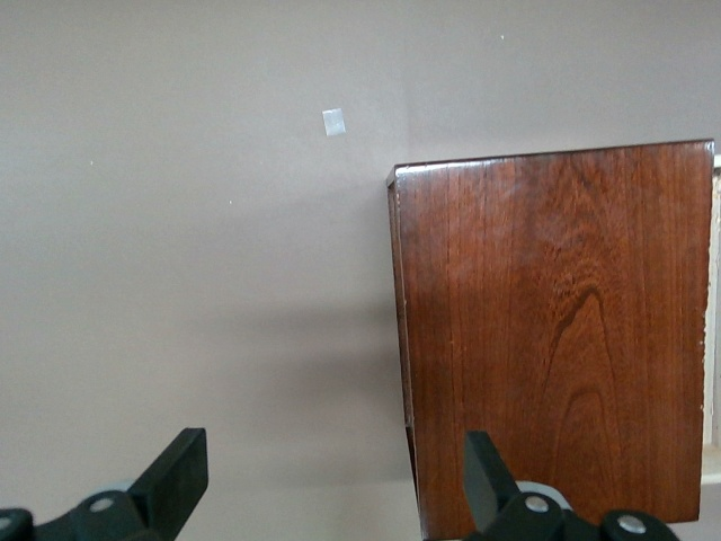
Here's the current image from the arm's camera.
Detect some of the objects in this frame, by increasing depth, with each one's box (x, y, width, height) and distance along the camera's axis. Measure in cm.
1. brown wooden cabinet: [389, 141, 324, 399], 36.4 cm
2. white tape piece: [322, 108, 24, 30], 53.9 cm

